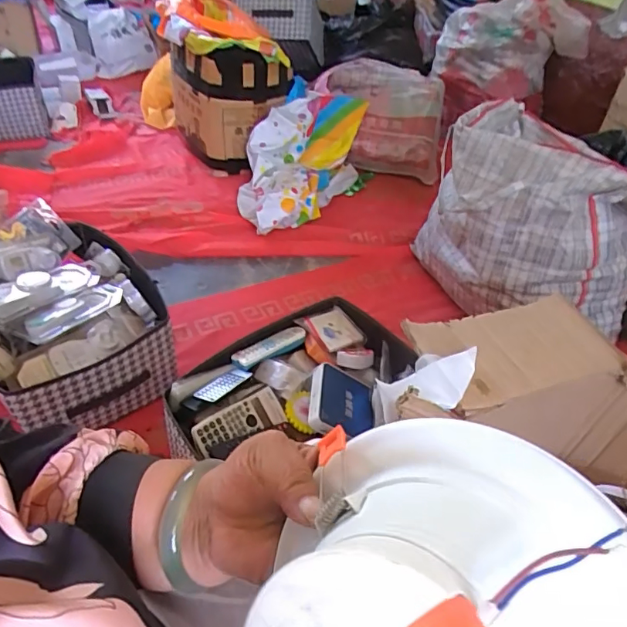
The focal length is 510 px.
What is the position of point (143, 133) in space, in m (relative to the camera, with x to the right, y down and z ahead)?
(-0.689, -0.727, 2.051)

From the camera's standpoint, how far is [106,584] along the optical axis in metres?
0.240

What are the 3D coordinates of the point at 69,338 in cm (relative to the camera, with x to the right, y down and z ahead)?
(-44.4, 4.6, 92.0)

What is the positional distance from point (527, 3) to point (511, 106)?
777mm

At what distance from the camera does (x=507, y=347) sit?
2.359ft

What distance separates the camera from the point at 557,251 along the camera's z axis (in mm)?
1001

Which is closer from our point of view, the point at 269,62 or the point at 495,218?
the point at 495,218

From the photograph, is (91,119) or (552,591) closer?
(552,591)

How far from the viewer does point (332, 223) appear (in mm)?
1575

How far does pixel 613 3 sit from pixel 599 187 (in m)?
1.316

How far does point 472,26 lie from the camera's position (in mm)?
1728

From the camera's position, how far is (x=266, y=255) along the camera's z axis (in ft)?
4.801

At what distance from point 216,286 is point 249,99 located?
0.718 metres

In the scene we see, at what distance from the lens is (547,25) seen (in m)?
1.719

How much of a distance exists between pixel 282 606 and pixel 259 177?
162.8cm

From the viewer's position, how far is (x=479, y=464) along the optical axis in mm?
222

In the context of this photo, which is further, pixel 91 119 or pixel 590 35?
pixel 91 119

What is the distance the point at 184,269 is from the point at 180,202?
333 mm

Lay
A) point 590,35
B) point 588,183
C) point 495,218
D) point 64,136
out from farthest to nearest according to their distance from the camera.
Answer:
point 64,136 > point 590,35 > point 495,218 > point 588,183

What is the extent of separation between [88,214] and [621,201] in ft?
4.595

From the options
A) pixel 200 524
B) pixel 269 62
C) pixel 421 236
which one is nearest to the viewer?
pixel 200 524

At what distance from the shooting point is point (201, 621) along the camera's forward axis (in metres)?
0.378

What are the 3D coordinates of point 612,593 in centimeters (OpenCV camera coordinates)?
(10.5, 9.9, 17.8)
